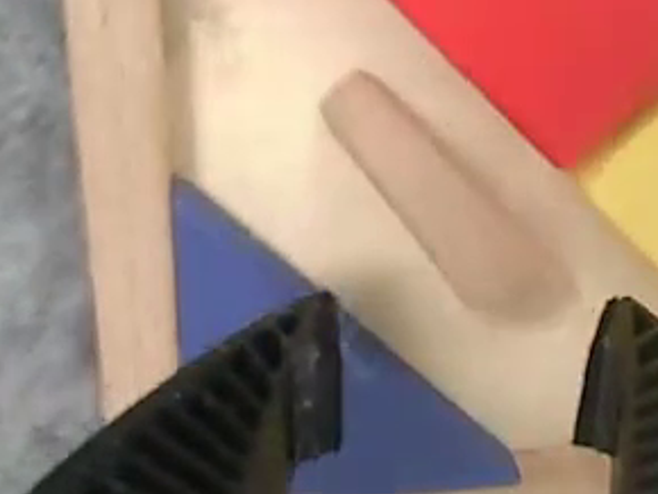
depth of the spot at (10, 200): 140mm
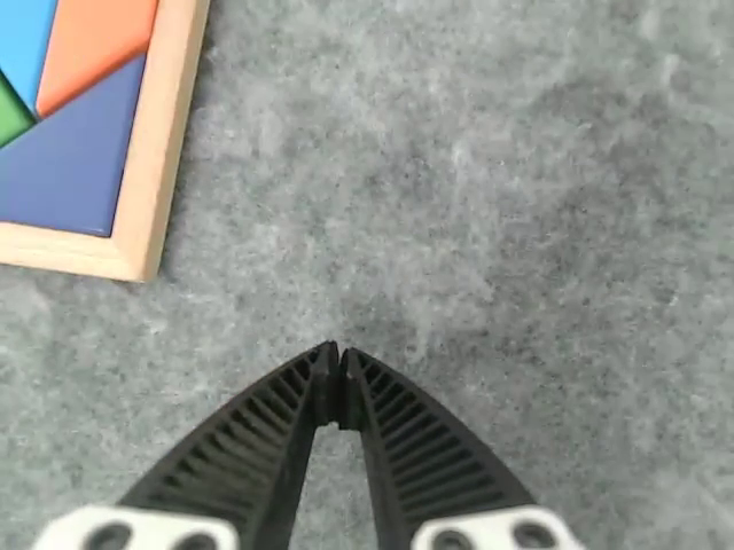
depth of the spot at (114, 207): 131mm
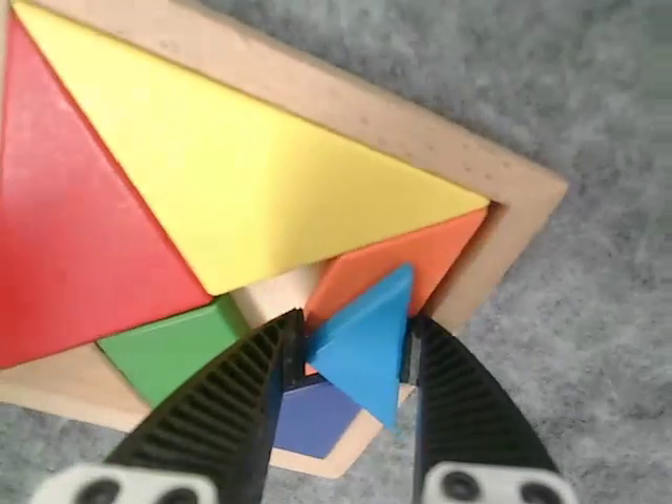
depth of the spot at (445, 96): 102mm
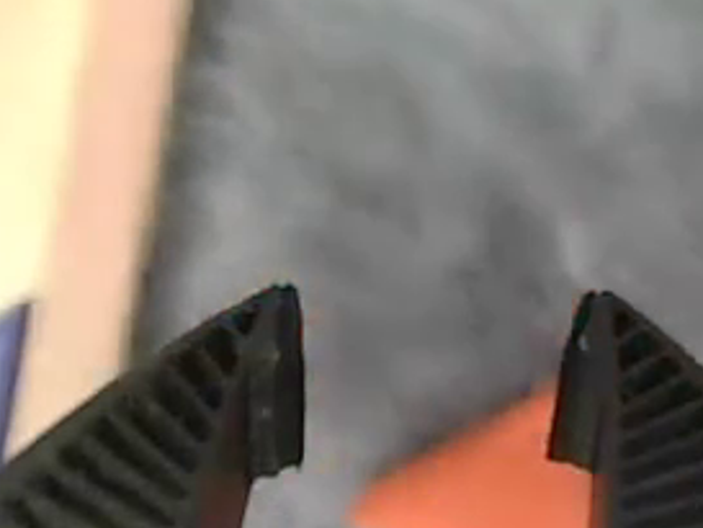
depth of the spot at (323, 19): 137mm
